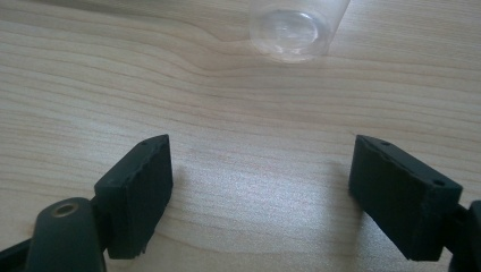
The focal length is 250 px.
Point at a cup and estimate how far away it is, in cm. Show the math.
Position in the image: (293, 25)
Opposite edges: (250, 31), (335, 31)
Apparent span = 335 - 250 = 85 px
Real span ≈ 5.1 cm
Distance from the camera = focal length · real span / apparent span = 250 · 5.1 / 85 = 15.0 cm
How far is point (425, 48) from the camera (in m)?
0.14
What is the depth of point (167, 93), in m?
0.13
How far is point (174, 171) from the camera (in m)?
0.11
